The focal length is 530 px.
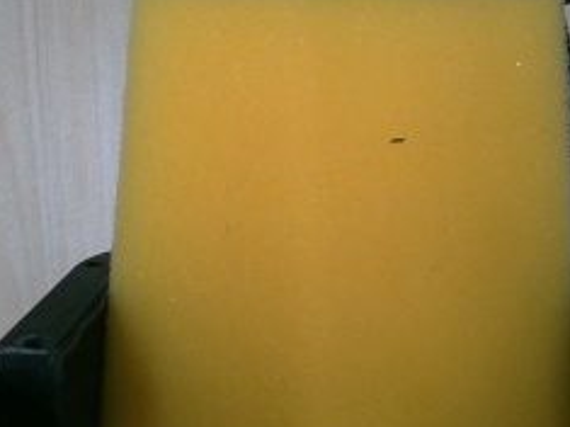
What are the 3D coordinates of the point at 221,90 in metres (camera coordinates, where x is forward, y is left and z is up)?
(0.071, 0.008, 0.016)

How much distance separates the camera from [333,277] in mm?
66

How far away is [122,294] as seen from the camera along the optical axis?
0.220 ft

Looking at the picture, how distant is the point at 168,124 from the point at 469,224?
0.136 feet

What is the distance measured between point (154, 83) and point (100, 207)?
11.0 cm

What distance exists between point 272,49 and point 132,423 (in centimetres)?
5.2

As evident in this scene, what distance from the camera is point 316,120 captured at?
0.230ft

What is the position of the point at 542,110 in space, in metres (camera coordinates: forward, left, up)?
(0.071, -0.034, 0.014)

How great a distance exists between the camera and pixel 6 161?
17.7cm

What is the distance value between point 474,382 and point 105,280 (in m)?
0.051

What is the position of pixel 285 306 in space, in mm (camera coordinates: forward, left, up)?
(65, 0, -12)

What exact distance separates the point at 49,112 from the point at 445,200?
0.155 m

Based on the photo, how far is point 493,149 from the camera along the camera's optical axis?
0.229ft

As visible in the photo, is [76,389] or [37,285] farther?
[37,285]

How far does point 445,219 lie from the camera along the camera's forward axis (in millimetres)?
68

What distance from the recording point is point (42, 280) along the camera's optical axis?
168 millimetres

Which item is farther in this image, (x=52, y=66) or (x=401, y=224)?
(x=52, y=66)

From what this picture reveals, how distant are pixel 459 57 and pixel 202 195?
3.9 cm

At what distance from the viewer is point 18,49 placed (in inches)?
7.36

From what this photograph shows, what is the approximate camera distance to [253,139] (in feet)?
0.228

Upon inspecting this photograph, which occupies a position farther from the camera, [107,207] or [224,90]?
[107,207]
